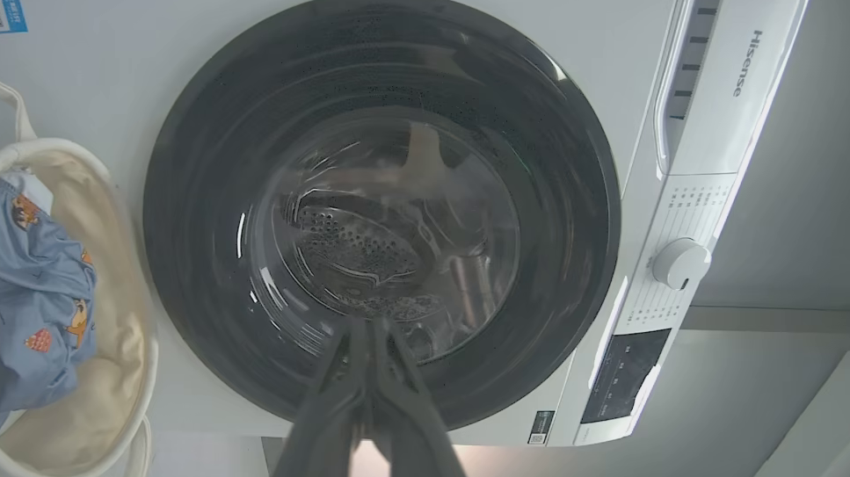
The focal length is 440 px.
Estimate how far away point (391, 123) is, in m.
0.427
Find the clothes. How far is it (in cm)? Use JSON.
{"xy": [25, 299], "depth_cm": 33.6}
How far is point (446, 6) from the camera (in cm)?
32.8
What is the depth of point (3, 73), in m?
0.406
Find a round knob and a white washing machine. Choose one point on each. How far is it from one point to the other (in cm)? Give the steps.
Round knob: pixel (681, 263), depth ≈ 45.6 cm
White washing machine: pixel (117, 54), depth ≈ 39.1 cm
Gap across the image ≈ 59.4 cm
Depth gap = 45.6 − 39.1 = 6.5 cm
Straight-line distance = √(gap across the image² + depth gap²) = √(59.4² + 6.5²) = 59.8 cm
